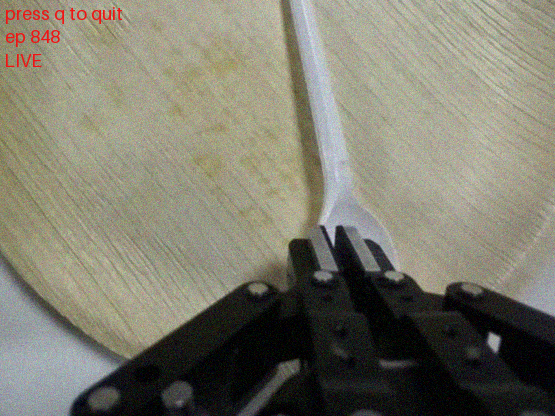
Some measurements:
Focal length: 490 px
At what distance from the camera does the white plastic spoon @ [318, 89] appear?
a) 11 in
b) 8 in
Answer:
b
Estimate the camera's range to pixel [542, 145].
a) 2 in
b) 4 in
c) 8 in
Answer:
c
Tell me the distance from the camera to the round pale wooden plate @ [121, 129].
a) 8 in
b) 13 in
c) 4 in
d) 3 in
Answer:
a
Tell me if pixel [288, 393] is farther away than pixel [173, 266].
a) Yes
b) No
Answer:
b
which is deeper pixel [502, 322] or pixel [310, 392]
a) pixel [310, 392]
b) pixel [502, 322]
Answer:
b
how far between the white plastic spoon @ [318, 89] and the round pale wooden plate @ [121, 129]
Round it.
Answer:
3 in.
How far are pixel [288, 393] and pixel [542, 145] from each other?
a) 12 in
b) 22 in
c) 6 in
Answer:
c
